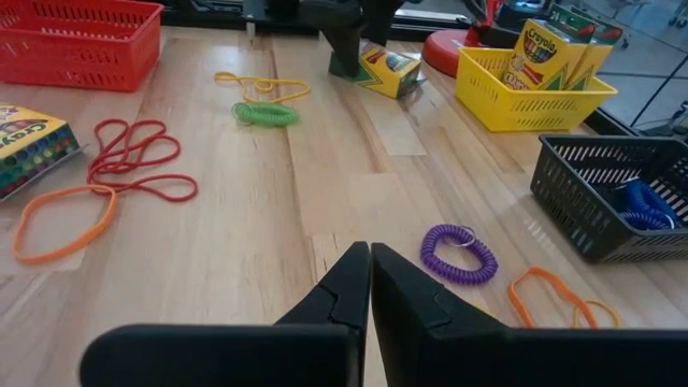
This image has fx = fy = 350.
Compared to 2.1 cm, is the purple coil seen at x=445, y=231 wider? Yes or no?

yes

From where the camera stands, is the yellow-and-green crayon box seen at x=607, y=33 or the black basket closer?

black basket

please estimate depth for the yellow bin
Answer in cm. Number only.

37.2

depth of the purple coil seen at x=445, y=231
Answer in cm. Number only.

26.2

